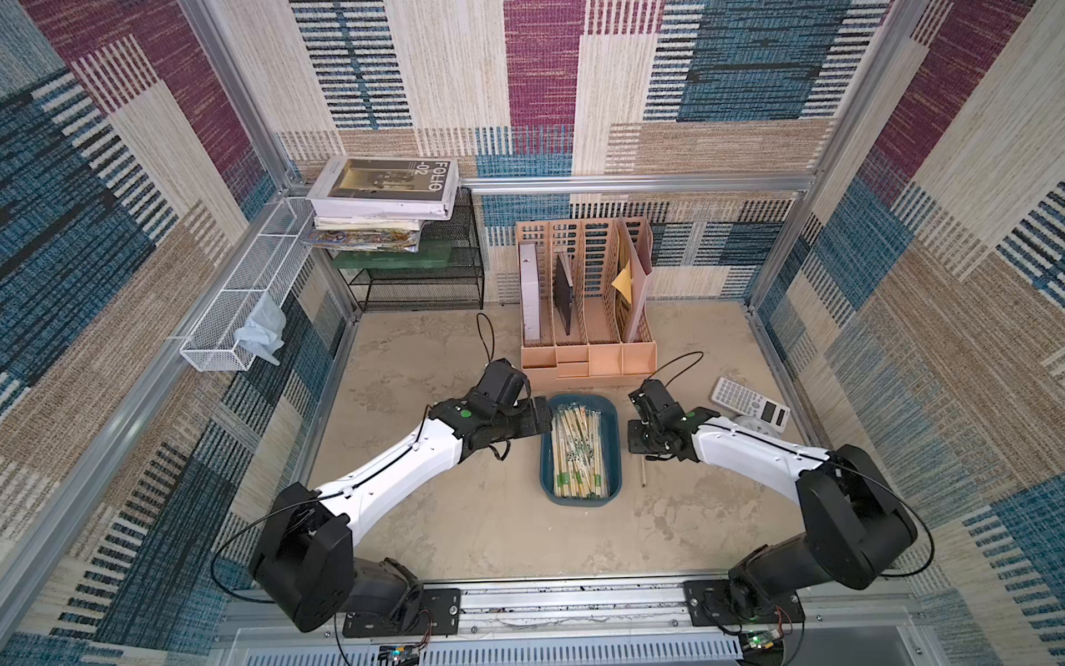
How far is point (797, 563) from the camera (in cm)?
54.5
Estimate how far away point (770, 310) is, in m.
1.206
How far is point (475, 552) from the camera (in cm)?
81.6
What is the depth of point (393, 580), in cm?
60.8
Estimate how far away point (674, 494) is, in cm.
88.6
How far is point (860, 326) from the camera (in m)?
0.869
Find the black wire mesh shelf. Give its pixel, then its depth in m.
(454, 286), 1.227 m
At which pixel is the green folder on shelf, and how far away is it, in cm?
(429, 254), 102.5 cm
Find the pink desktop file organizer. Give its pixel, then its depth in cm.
(586, 303), 124.7 cm
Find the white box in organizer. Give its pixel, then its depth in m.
(529, 275), 1.006 m
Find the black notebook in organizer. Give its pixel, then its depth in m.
(563, 283), 1.044 m
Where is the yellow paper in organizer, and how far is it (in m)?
(623, 282), 0.908 m
